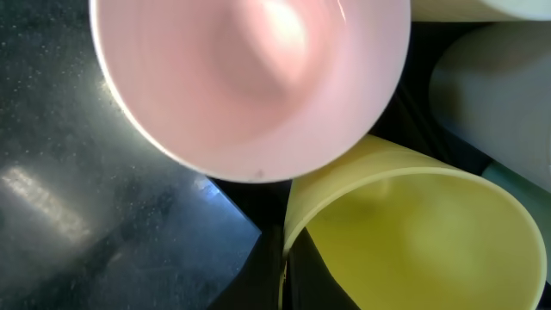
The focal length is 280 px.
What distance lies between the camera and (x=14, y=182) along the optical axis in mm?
160

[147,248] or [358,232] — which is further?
[147,248]

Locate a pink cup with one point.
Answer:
(250, 77)

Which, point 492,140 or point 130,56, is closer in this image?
point 130,56

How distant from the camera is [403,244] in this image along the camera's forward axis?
137 millimetres

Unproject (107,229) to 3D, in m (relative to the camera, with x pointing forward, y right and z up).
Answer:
(0.173, -0.101, -0.046)

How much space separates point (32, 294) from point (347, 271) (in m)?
0.201

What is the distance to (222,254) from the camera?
18.4cm

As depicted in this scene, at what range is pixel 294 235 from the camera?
0.082 metres

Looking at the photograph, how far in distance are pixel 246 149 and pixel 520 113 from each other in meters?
0.095

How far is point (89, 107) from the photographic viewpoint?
152 millimetres

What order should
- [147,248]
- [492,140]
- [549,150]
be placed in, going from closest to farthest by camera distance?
[549,150] → [492,140] → [147,248]

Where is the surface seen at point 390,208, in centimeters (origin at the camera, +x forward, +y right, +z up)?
(15.0, 6.5, -2.9)

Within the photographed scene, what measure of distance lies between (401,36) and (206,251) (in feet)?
0.535

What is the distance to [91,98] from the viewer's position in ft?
0.497

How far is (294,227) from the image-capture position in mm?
84

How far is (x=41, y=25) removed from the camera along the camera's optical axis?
140 mm

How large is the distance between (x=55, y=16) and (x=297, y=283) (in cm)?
16.9
